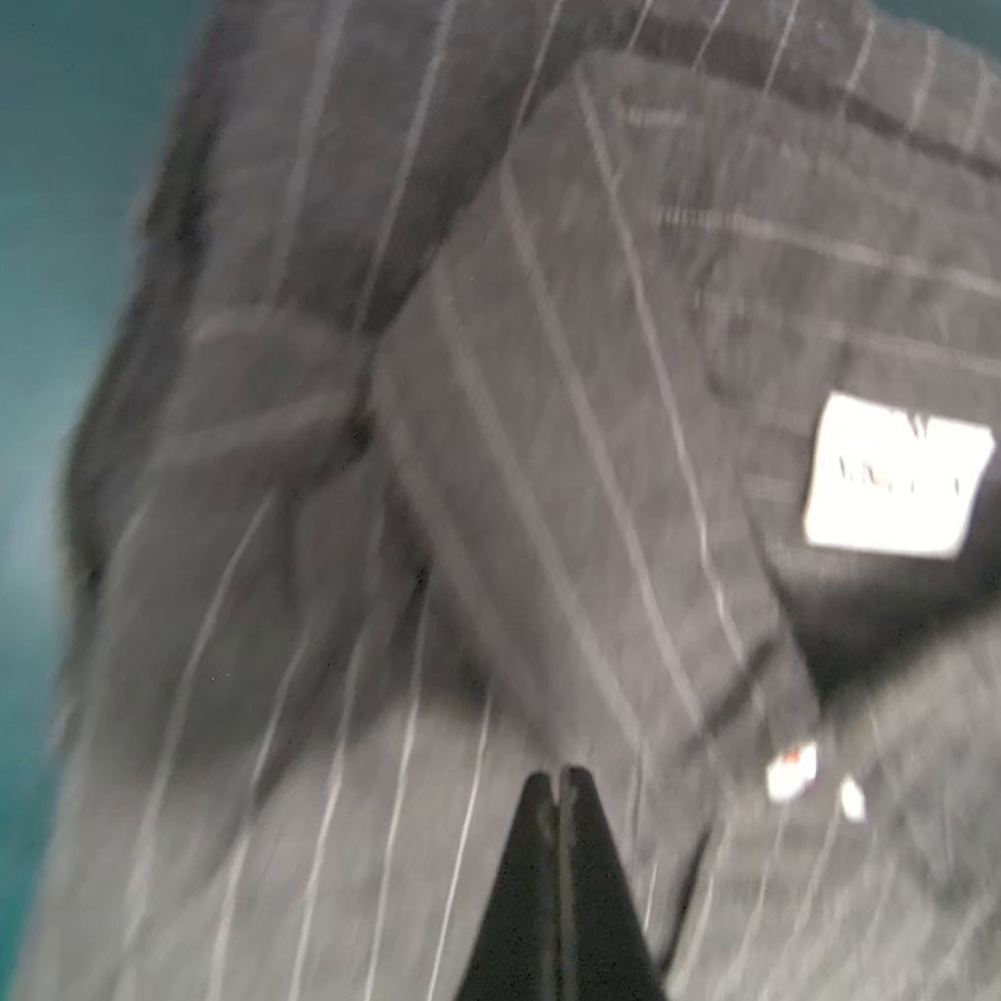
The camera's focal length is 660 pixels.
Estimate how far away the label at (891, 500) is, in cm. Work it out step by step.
Actual size: about 2.5 cm
Edges: (880, 554), (911, 412)
Apparent size = sqrt((911 - 880)^2 + (554 - 412)^2) = 145 px
Depth = focal length * actual size / apparent size = 660 * 2.5 / 145 = 11.4 cm
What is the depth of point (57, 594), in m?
0.126
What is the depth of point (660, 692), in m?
0.113
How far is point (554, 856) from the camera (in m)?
0.080
